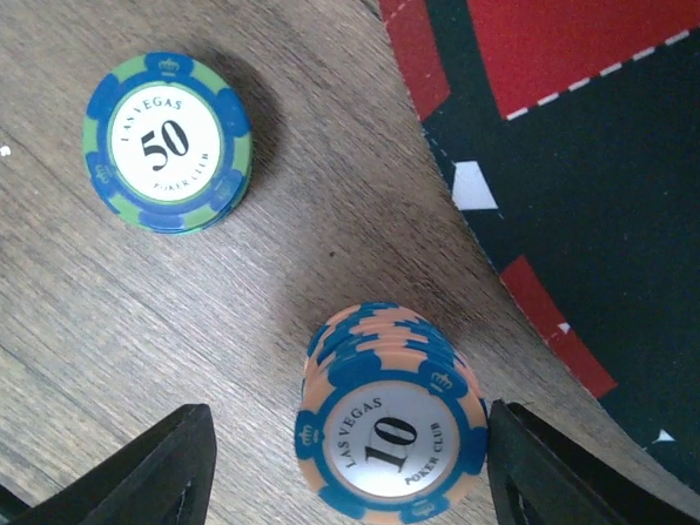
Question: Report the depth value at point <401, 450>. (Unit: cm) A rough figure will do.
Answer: 9 cm

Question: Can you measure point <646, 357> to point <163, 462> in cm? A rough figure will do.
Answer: 12 cm

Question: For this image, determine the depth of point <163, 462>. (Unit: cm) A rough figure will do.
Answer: 7 cm

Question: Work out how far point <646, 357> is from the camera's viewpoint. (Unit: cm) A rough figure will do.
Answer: 12 cm

